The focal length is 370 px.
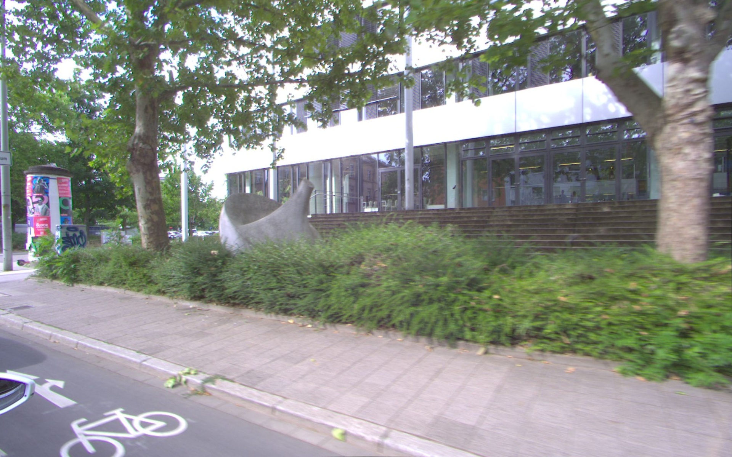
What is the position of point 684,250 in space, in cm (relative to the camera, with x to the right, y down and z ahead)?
(316, 15, 372)

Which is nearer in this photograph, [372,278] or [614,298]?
[614,298]

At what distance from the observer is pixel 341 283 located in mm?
5170

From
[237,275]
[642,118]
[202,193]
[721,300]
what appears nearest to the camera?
[721,300]

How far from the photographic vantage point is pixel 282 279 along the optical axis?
19.6 ft

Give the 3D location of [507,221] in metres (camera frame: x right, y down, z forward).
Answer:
(4.35, -0.43, 11.58)

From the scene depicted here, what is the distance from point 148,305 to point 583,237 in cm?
1015

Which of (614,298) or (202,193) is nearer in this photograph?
(614,298)

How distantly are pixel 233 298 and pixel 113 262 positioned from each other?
4.03 metres

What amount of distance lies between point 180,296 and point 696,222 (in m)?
8.06

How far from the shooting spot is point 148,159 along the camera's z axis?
8.78 meters

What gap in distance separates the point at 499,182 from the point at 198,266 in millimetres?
21603

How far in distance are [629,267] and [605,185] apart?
47.3 m

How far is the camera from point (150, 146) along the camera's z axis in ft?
28.9

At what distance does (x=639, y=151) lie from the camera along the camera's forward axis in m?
20.7

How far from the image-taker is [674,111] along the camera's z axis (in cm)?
367

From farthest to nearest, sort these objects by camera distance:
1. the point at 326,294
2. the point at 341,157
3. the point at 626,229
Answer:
the point at 341,157, the point at 626,229, the point at 326,294

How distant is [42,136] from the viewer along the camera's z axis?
3602 centimetres

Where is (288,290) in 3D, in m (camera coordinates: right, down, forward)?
(-1.17, 0.80, 5.60)

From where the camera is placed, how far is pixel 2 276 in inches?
501

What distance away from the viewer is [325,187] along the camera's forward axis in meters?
22.0

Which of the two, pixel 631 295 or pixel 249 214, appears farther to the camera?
pixel 249 214

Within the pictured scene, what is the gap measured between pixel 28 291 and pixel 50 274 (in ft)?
6.88
